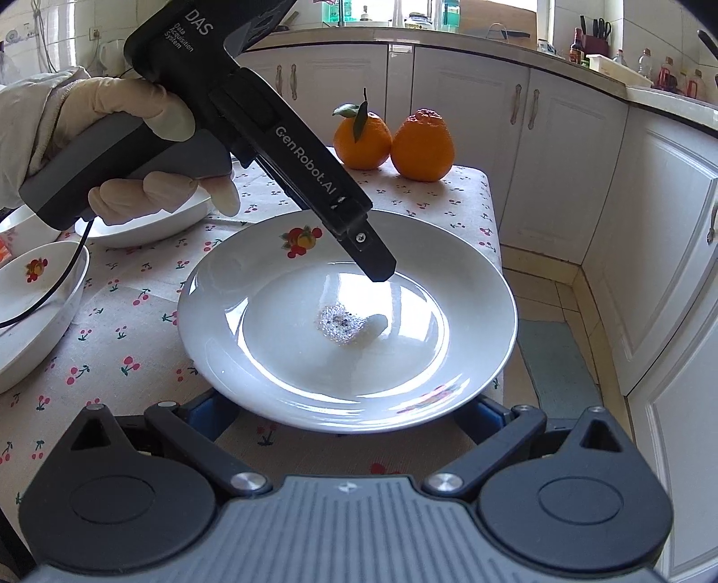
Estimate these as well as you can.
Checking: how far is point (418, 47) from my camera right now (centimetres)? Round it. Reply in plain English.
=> The depth is 80 centimeters.
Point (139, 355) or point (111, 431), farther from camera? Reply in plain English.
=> Point (139, 355).
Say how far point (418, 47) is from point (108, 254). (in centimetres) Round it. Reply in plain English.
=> Around 104 centimeters.
